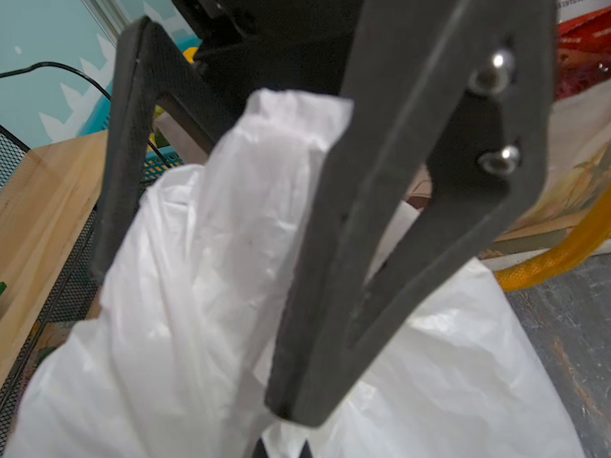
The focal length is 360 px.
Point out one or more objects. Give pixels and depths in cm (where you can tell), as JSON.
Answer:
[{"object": "twisted strip", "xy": [261, 209]}, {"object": "red snack packet", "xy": [609, 24], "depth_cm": 21.9}]

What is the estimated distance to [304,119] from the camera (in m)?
0.07

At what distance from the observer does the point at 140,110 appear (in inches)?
4.15

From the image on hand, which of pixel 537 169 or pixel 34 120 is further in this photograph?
pixel 34 120

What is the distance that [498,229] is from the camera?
3.46 inches

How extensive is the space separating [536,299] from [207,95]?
0.30 metres

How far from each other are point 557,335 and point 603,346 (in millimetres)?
28

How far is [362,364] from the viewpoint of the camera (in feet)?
0.24

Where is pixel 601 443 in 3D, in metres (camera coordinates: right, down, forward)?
(0.195, 0.134, 0.247)

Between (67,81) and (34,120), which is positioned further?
(67,81)

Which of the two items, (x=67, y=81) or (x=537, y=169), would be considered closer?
(x=537, y=169)

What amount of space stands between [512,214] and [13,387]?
0.30 meters

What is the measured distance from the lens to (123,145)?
10.2cm

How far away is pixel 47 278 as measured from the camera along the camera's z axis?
26.0 cm

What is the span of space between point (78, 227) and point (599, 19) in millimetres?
373

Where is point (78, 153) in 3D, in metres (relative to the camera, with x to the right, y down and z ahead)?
(-0.227, -0.070, 0.351)

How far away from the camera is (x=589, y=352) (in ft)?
0.91

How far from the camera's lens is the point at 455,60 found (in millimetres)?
54
